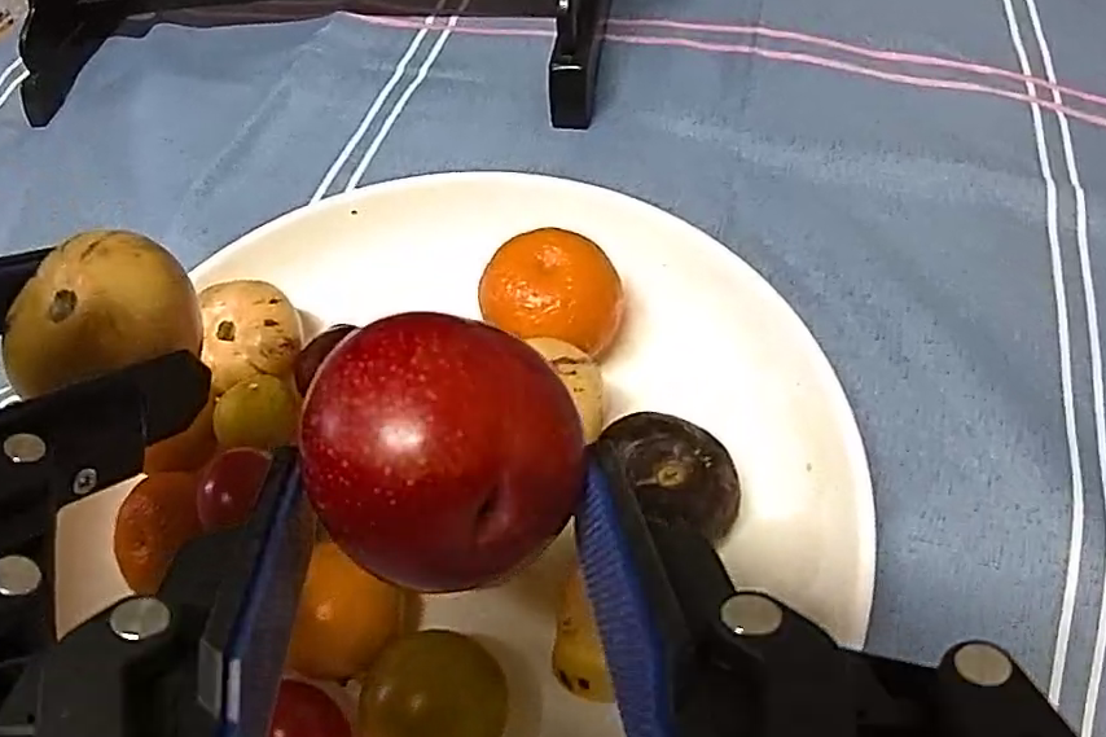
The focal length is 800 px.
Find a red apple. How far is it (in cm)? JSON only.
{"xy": [442, 450], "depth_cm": 10.0}
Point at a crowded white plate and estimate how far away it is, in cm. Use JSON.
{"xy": [785, 404], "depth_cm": 21.7}
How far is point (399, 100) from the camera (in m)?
0.381
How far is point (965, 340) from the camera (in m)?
0.225
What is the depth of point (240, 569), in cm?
8.7
